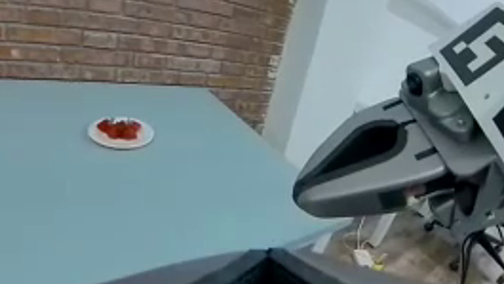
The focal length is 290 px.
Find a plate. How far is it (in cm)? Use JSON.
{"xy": [97, 136], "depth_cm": 59.1}
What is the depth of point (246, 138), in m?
0.83
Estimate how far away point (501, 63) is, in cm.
13.1
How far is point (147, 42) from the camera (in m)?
0.97
